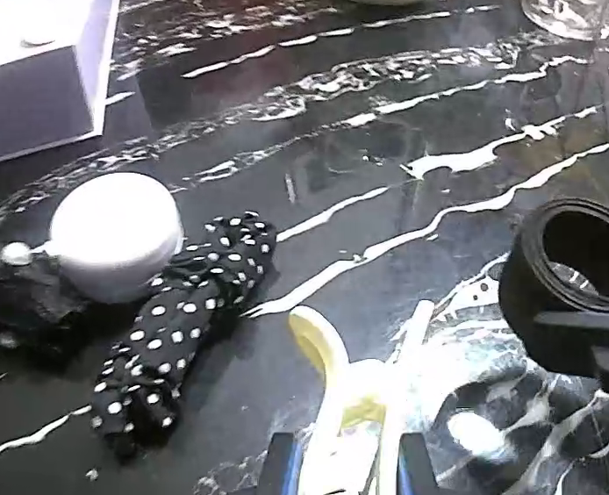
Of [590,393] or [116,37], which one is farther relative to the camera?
[116,37]

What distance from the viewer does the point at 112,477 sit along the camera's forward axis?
0.517ft

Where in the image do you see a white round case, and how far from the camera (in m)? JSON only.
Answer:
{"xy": [116, 247], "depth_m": 0.181}

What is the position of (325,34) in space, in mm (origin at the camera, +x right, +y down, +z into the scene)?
(12, -150, 359)

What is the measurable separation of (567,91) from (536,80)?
0.88 inches

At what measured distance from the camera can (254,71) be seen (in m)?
0.323

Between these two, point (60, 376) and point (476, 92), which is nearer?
point (60, 376)

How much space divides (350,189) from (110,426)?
150 millimetres

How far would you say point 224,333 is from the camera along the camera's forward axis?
7.69 inches

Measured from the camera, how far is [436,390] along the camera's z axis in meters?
0.179

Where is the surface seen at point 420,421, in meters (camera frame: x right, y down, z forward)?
(0.039, 0.058, 0.171)

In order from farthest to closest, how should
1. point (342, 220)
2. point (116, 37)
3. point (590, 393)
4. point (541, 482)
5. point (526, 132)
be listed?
point (116, 37)
point (526, 132)
point (342, 220)
point (590, 393)
point (541, 482)

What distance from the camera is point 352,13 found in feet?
1.266

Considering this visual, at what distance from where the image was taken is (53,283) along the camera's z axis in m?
0.176

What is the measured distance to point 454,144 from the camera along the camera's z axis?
27.4 centimetres

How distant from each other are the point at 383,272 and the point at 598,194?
133 millimetres

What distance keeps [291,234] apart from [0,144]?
0.579ft

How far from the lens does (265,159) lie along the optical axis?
0.862 ft
